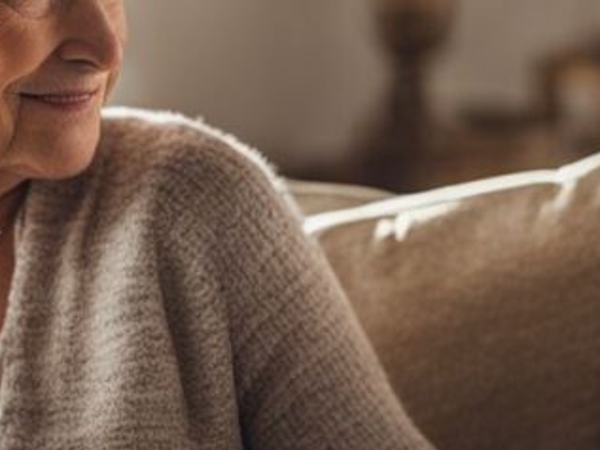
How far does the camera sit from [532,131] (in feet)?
14.6

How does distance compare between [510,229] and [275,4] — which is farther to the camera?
[275,4]

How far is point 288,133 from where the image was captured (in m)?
4.75

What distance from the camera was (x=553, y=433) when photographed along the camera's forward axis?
180cm

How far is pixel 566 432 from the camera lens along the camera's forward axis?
180cm

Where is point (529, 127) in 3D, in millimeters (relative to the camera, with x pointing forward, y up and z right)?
(4457, 221, 519)

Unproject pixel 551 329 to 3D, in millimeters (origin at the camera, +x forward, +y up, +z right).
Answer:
(1818, -97, 232)

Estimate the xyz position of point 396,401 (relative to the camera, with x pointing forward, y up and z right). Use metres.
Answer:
(1.67, -0.15, 0.08)

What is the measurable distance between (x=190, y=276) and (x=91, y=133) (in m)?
0.16

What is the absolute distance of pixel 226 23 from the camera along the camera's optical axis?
465cm

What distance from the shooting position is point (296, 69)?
4706 millimetres

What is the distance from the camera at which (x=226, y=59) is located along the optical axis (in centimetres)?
467

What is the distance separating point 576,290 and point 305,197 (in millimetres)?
364

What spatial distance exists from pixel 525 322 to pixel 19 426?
1.59 feet

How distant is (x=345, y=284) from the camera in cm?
187

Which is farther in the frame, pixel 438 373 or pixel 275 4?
pixel 275 4

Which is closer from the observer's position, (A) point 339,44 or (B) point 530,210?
(B) point 530,210

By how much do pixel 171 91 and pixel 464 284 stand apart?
287 centimetres

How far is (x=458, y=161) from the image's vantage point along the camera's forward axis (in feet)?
14.1

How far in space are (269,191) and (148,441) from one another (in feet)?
0.84

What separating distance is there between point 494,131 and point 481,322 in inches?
105
